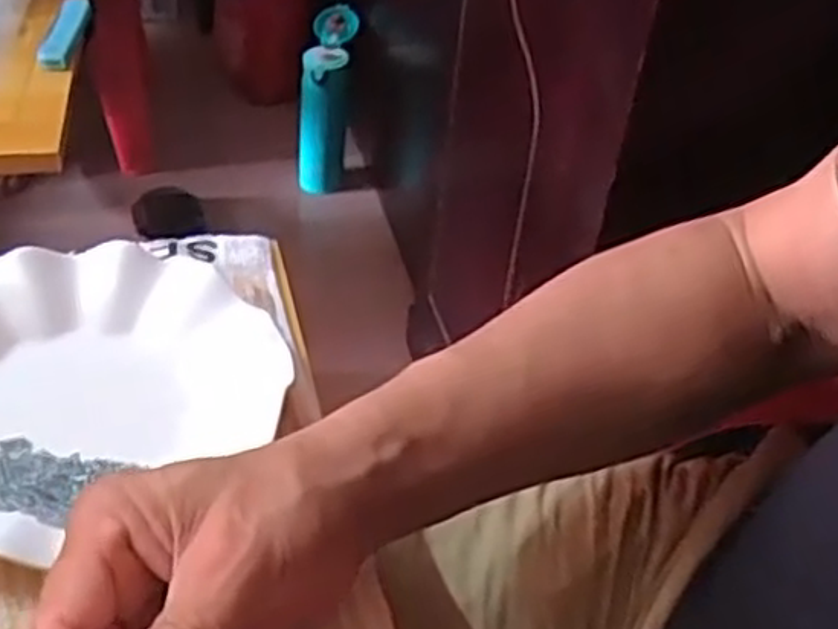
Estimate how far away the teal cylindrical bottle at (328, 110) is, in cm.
145.0
